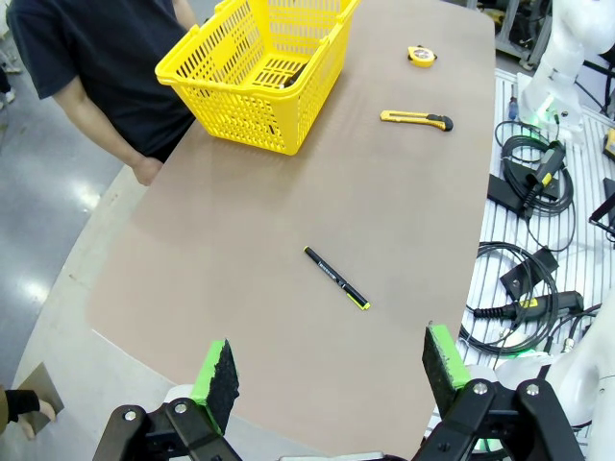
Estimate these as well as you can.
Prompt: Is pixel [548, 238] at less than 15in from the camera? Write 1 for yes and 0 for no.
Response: 0

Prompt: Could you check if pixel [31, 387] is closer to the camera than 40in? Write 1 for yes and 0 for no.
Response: 0

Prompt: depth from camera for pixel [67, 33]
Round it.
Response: about 19in

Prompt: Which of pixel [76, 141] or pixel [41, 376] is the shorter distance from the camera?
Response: pixel [41, 376]

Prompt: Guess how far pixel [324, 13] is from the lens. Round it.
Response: about 24in

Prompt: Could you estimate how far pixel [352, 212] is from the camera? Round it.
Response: about 22in

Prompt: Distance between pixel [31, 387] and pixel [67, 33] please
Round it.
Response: about 68in

